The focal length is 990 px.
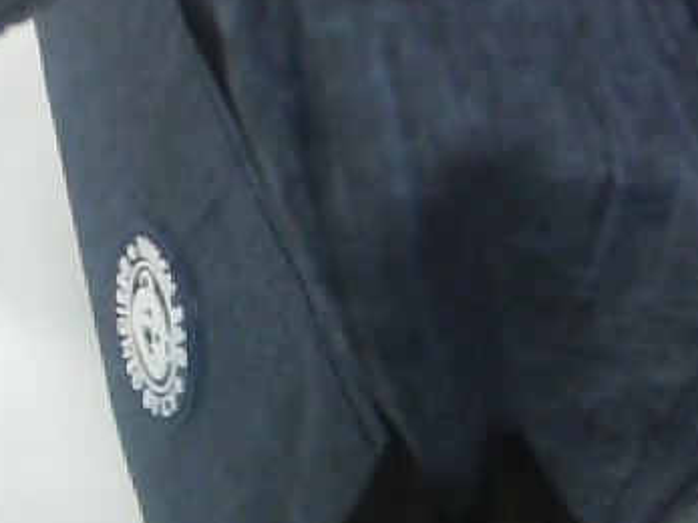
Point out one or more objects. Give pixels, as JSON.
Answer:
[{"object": "round white logo", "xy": [155, 328]}]

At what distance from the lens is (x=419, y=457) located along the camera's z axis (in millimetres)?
109

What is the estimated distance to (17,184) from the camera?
28.3 centimetres

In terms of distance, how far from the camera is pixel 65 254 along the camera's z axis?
27.4 centimetres

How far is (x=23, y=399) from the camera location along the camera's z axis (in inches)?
10.17

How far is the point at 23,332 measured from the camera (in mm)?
265

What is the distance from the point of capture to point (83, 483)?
25.1 centimetres
